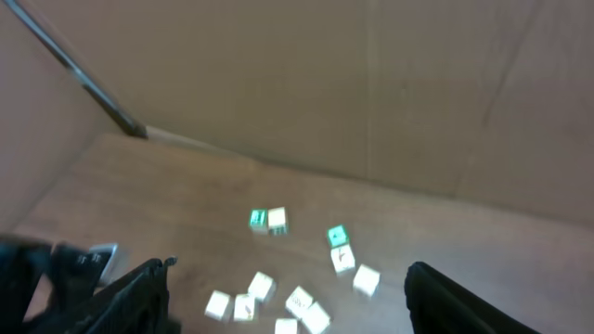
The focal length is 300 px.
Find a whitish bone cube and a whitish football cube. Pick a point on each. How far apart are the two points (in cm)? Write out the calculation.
Whitish bone cube: pixel (263, 286), depth ≈ 45.7 cm
Whitish football cube: pixel (300, 301), depth ≈ 43.3 cm
Difference across the image ≈ 5.7 cm
Depth difference = 45.7 − 43.3 = 2.4 cm
Distance = √(difference across the image² + depth difference²) = √(5.7² + 2.4²) = 6.2 cm
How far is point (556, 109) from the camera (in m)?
0.32
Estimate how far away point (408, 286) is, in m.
0.09
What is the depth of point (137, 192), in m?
0.67
